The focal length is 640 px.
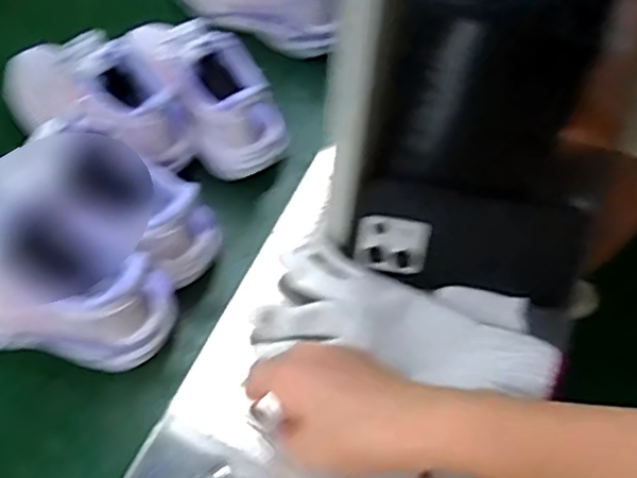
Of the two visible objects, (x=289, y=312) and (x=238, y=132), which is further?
(x=238, y=132)

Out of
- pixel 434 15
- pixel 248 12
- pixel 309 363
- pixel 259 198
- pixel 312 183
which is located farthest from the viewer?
pixel 248 12

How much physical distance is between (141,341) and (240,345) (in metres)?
0.073

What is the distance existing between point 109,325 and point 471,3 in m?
0.323

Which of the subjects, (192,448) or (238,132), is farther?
(238,132)

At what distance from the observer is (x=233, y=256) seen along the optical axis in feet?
1.918

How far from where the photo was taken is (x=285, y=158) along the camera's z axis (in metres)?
0.600

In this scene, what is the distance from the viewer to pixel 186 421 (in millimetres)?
438

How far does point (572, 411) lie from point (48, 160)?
367 mm

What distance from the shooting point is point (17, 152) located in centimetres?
45.2

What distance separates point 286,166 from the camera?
0.605m

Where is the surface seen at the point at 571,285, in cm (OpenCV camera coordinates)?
(49.4, 9.0, 127.8)

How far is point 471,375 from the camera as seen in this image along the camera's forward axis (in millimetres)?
430

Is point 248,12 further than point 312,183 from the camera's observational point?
Yes

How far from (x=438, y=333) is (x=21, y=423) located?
1.026ft

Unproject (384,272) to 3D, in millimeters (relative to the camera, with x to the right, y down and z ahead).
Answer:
(51, 26, 500)

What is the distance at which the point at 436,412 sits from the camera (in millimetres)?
353

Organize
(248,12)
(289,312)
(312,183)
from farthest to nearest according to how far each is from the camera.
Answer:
(248,12), (312,183), (289,312)

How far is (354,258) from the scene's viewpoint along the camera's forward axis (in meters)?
0.497

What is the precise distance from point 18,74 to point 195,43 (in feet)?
0.615

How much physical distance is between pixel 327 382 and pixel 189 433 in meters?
0.127

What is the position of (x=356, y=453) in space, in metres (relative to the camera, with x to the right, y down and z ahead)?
(0.021, 0.117, 0.353)

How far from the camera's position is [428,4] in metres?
0.413
